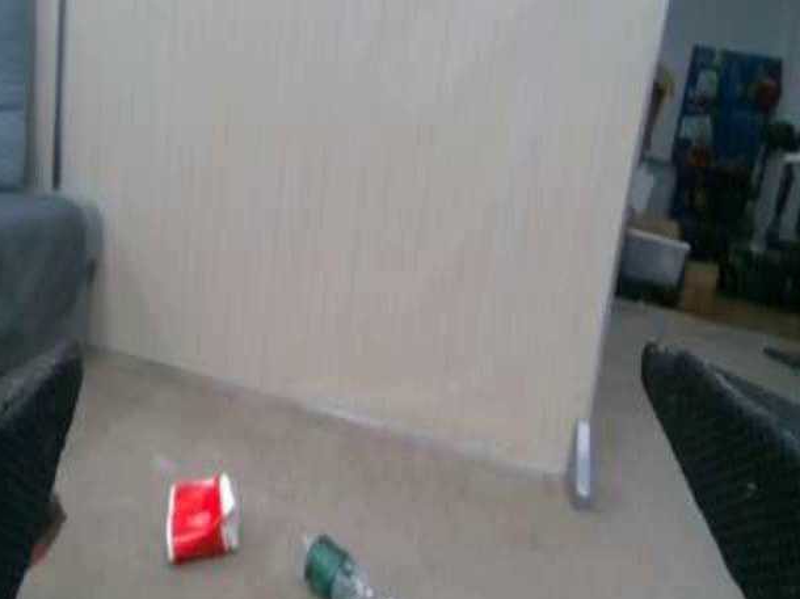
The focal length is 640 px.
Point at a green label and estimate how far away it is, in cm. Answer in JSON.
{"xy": [327, 559], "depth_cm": 92.6}
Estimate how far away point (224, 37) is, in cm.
146.0
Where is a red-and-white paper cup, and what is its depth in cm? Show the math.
Pixel: (203, 526)
Edges: (166, 524), (236, 511)
Size in the image = sqrt((236 - 166)^2 + (524 - 511)^2) = 71 px
Actual size ≈ 10.4 cm
Distance = focal length * actual size / size in the image = 640 * 10.4 / 71 = 93.7 cm
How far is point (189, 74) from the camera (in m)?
1.495
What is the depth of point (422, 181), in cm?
142.6
